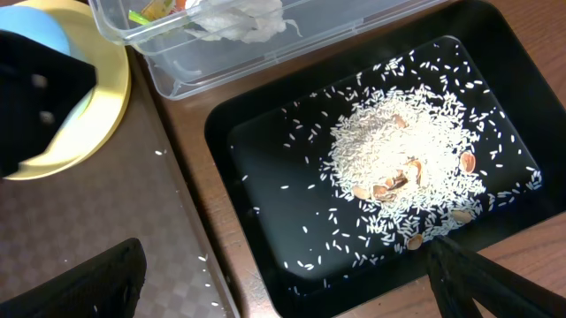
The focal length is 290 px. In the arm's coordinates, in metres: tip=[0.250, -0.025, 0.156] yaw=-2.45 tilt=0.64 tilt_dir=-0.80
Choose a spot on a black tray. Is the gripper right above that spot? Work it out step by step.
Black tray: pixel (248, 124)
Where the gripper would land: (291, 235)
Gap right in the picture ≈ -0.041 m
Gap up in the picture ≈ 0.103 m
Picture right, in the arm's axes = (cos(yaw), sin(yaw)) = (cos(-2.45), sin(-2.45)) = (-0.770, -0.638)
Picture up, in the arm's axes = (-sin(yaw), cos(yaw)) = (0.638, -0.770)
Move = gap right × picture right + gap up × picture up = -0.041 × (-0.770, -0.638) + 0.103 × (0.638, -0.770) = (0.097, -0.053) m
New position = tip + move = (0.250, -0.025) + (0.097, -0.053) = (0.347, -0.078) m
Distance to move = √(0.097² + (-0.053)²) = 0.111 m
Lined up (within 0.02 m)? 0.111 ≥ 0.02, so no
